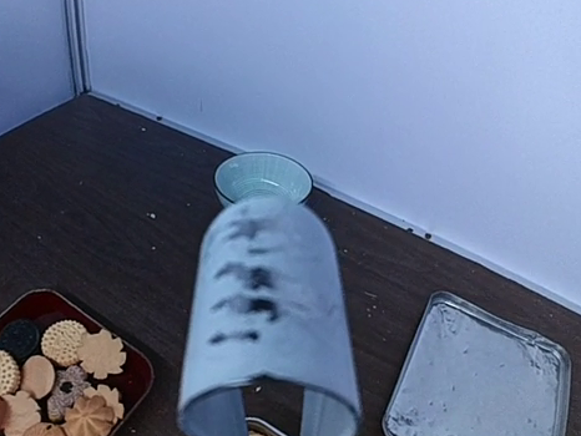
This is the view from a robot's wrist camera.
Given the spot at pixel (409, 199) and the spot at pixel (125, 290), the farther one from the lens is the spot at pixel (409, 199).
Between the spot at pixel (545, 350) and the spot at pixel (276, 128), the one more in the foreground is the spot at pixel (545, 350).
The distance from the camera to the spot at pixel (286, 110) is 57.3 cm.
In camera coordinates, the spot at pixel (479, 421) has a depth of 33.7 cm.
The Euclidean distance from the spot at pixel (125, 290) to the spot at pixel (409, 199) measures 37.2 cm.
